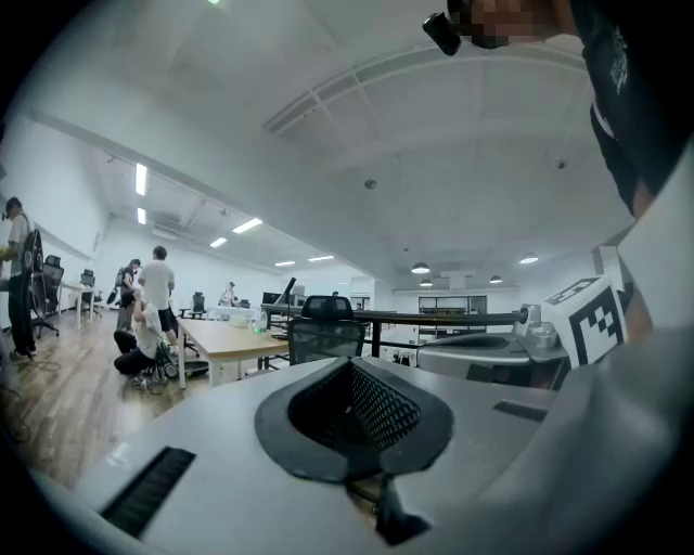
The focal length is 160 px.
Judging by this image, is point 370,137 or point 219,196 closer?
point 219,196

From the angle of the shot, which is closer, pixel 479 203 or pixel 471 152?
pixel 471 152

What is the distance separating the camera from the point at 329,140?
6.918 ft

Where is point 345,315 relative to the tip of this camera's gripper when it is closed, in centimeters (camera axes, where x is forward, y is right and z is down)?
(98.3, -2.5, 21.3)

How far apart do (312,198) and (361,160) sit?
1.081 metres

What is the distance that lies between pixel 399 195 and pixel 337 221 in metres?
1.451

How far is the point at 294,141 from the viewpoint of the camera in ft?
6.781

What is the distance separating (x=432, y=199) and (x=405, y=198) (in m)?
0.618

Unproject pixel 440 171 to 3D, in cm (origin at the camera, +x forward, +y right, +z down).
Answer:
(250.4, 172.8, -196.1)

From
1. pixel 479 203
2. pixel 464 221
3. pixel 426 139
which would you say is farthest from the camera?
pixel 464 221

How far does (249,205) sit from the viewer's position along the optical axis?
173.5cm

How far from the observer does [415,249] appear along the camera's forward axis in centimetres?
531.0

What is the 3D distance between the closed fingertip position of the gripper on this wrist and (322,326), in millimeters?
980

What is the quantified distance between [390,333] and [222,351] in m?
6.908

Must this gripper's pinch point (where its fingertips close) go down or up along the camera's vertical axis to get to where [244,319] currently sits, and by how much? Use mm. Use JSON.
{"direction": "down", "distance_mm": 382}

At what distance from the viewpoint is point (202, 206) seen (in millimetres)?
3145

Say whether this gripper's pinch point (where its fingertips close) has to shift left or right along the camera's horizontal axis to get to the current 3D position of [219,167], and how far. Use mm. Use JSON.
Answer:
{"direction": "left", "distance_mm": 1413}

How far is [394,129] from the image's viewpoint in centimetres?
189.1

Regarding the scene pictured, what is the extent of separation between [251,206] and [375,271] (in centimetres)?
400.9

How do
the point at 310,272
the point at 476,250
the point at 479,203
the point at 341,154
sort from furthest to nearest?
the point at 310,272
the point at 476,250
the point at 479,203
the point at 341,154

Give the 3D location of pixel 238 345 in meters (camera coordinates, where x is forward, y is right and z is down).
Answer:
(0.835, -0.659, 0.412)

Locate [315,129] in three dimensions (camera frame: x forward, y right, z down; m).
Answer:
(1.902, -0.482, -2.169)

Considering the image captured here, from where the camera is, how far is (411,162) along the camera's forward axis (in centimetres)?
241.9

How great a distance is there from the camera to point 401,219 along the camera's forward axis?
13.005ft

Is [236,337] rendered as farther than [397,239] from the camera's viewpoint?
No

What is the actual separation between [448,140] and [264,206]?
114.15 inches

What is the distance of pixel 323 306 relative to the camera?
1103 mm
